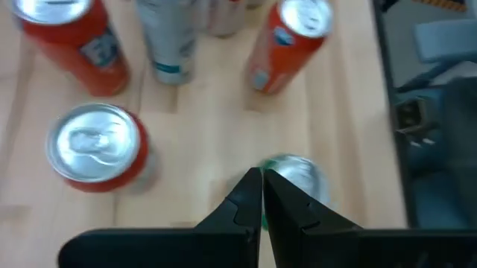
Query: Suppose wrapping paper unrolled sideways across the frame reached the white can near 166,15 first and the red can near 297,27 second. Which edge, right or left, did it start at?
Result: Left
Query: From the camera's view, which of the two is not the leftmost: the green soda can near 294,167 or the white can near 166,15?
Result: The green soda can
